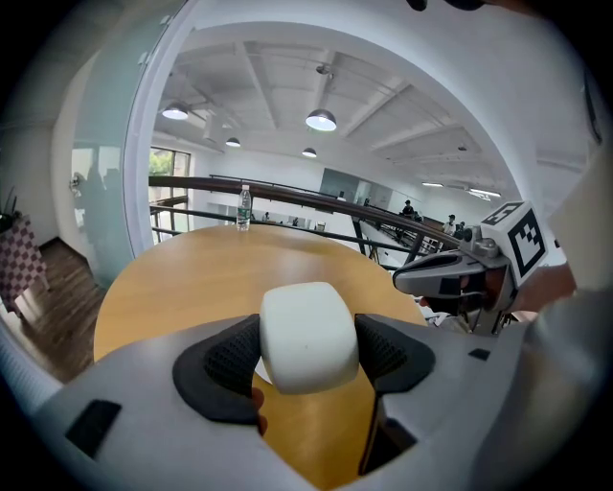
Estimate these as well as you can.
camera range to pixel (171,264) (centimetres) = 34.7
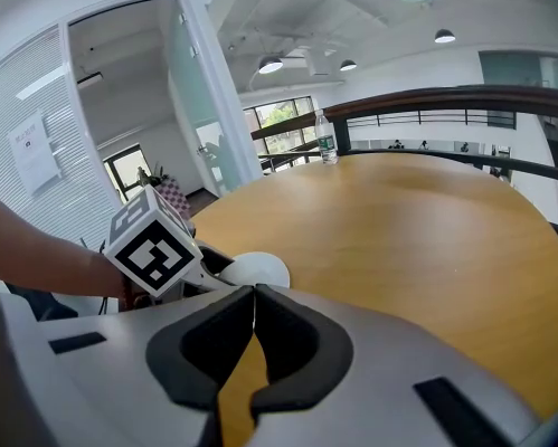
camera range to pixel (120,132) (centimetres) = 226.5
